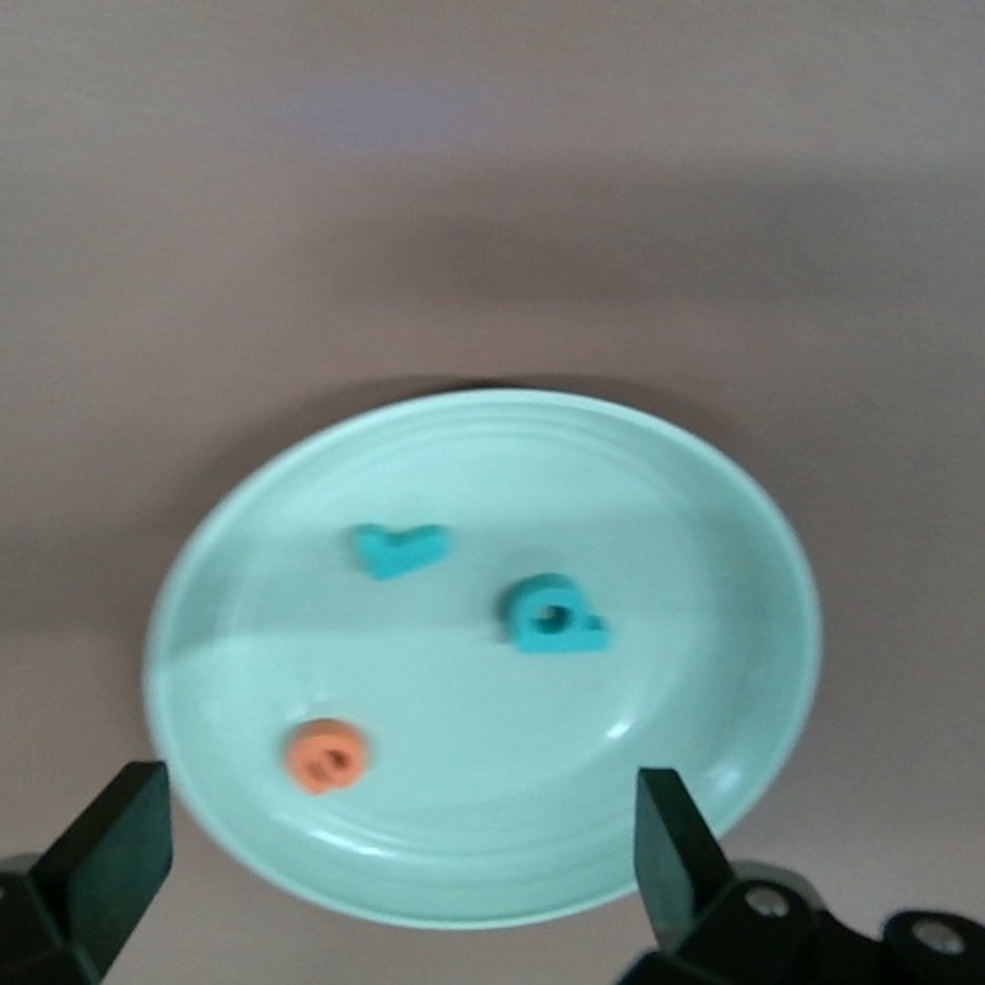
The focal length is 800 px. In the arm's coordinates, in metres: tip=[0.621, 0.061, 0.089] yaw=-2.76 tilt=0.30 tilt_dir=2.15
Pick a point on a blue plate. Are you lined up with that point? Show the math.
Blue plate: pixel (487, 815)
Spot straight below the gripper: (406, 581)
Error right in the image ≈ 0.025 m
Error up in the image ≈ -0.098 m
Image right, in the arm's axes = (cos(yaw), sin(yaw)) = (cos(-2.76), sin(-2.76)) = (-0.928, -0.372)
Image up, in the arm's axes = (-sin(yaw), cos(yaw)) = (0.372, -0.928)
Move = error right × image right + error up × image up = 0.025 × (-0.928, -0.372) + (-0.098) × (0.372, -0.928) = (-0.060, 0.082) m
New position = tip + move = (0.621, 0.061) + (-0.060, 0.082) = (0.561, 0.143) m
Length of the move = √((-0.060)² + 0.082²) = 0.102 m
Lined up (within 0.02 m)? 0.102 ≥ 0.02, so no
